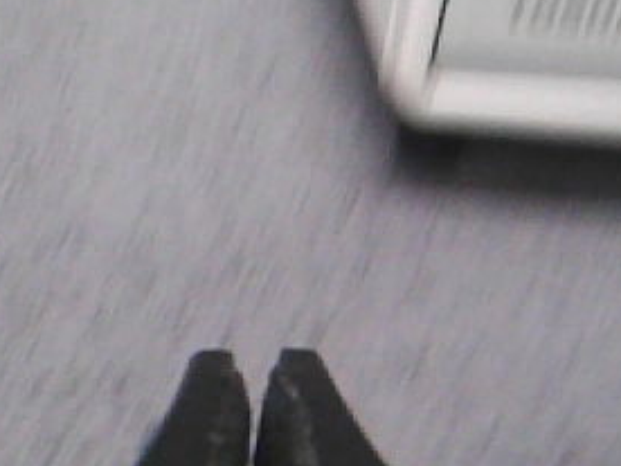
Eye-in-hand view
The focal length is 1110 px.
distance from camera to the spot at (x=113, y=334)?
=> 22.4cm.
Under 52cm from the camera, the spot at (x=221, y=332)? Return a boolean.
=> True
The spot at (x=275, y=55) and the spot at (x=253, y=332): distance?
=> 13.0cm.
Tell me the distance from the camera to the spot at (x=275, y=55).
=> 33.7cm.
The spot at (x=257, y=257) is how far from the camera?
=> 25.1cm.
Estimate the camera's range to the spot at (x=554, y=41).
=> 25.0cm.
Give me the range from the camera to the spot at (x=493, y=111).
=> 25.3cm.
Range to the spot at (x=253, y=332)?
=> 23.0cm.
